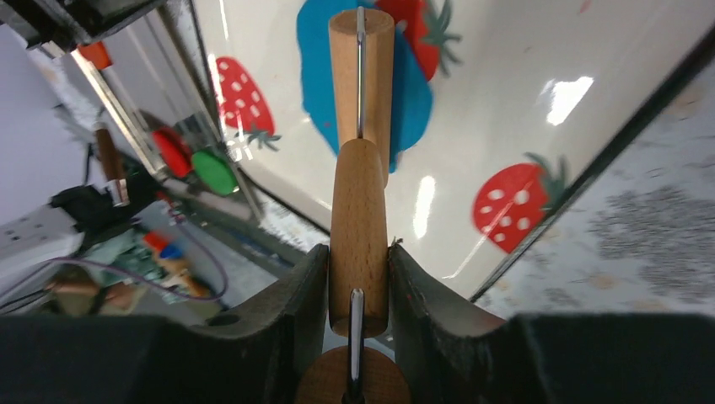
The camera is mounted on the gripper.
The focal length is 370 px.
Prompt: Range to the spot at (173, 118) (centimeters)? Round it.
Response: That's 42 centimeters.

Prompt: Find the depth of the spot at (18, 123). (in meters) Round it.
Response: 0.69 meters from the camera.

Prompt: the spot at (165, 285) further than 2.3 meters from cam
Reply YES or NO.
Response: NO.

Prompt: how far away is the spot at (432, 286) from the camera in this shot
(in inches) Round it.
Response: It's 4 inches away.

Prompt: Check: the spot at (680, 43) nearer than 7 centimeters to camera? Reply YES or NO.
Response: NO.

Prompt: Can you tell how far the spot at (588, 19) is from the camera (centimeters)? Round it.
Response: 14 centimeters from the camera.

